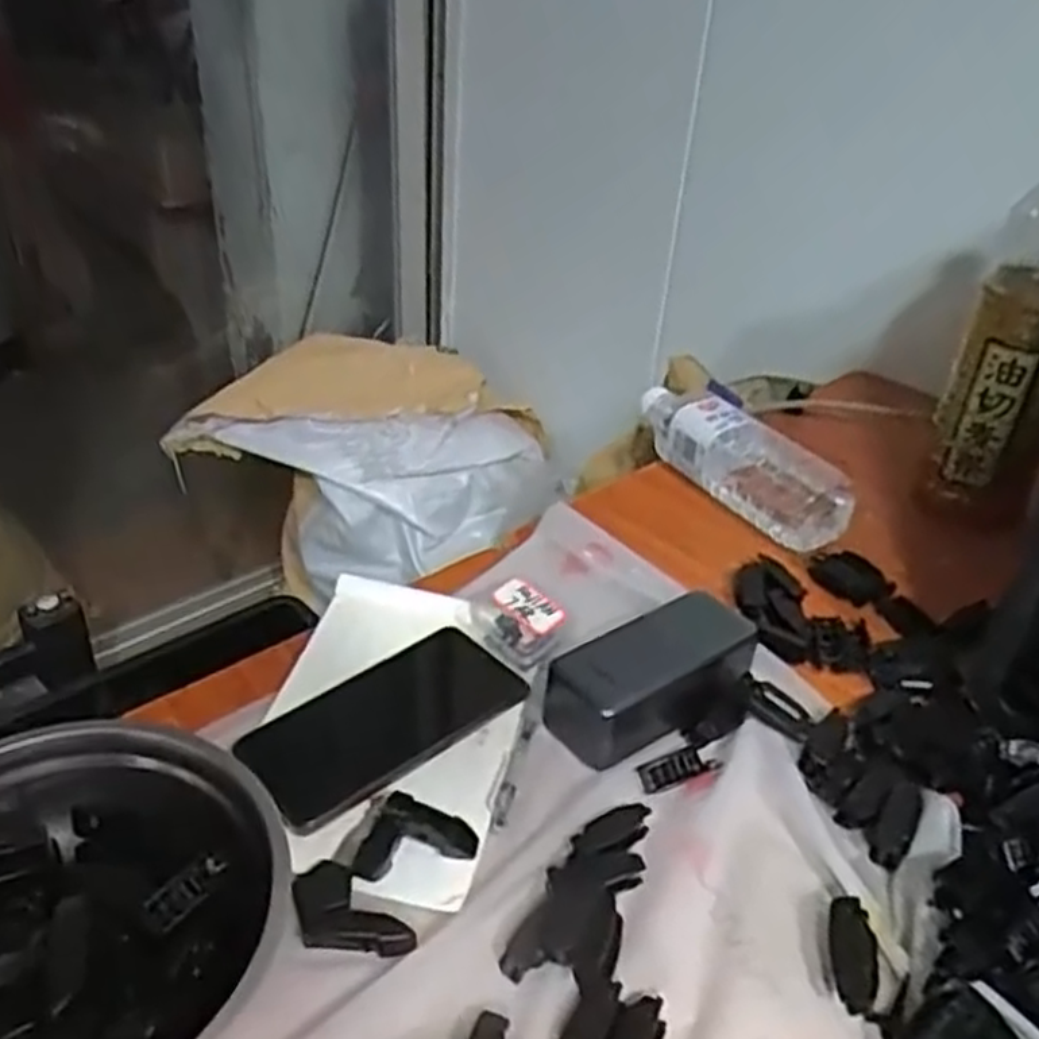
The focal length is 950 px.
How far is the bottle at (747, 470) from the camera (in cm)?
77.7
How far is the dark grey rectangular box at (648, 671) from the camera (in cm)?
57.5
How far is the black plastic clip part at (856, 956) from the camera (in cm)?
45.1
